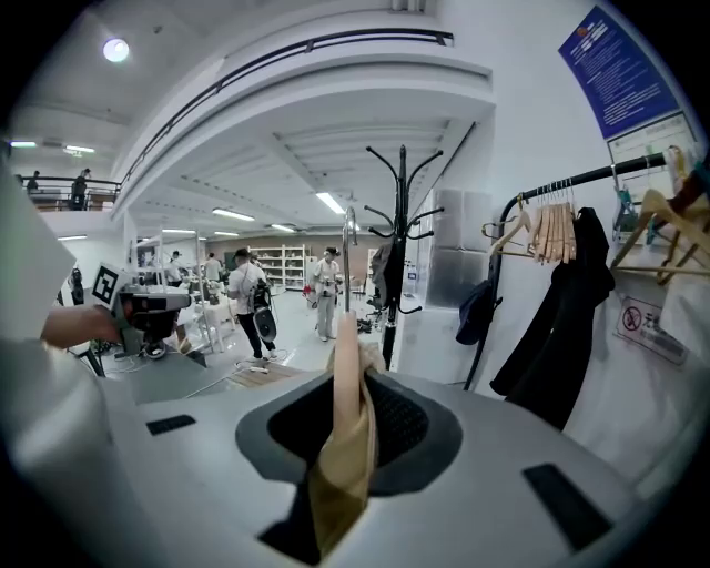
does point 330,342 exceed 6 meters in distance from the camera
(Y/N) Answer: N
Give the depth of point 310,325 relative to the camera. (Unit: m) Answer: 3.62 meters
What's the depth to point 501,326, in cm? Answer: 75 centimeters
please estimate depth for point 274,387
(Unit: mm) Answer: 73 millimeters
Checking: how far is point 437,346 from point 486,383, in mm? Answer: 433 millimeters
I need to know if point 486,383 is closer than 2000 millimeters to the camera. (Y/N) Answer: Y
